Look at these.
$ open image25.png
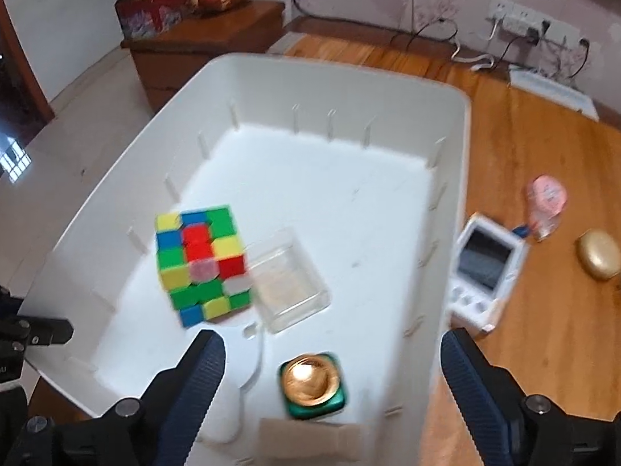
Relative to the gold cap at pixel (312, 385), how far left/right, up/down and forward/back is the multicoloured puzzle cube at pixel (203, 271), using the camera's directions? left: 7 centimeters; up: 6 centimeters; forward: 2 centimeters
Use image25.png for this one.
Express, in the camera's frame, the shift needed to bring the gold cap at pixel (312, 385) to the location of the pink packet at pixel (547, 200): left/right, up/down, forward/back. right: 22 centimeters; up: 12 centimeters; forward: 12 centimeters
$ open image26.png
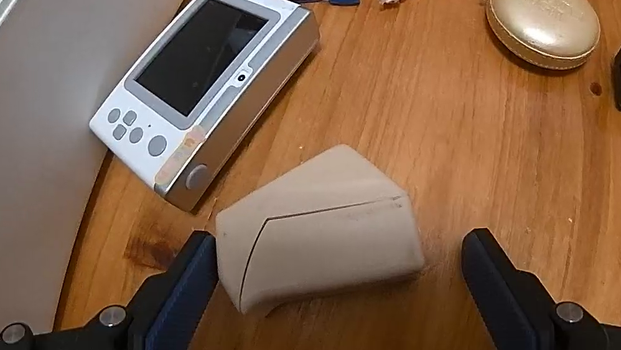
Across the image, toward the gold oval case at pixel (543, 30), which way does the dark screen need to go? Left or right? right
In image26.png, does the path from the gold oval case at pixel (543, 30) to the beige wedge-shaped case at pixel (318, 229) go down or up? down
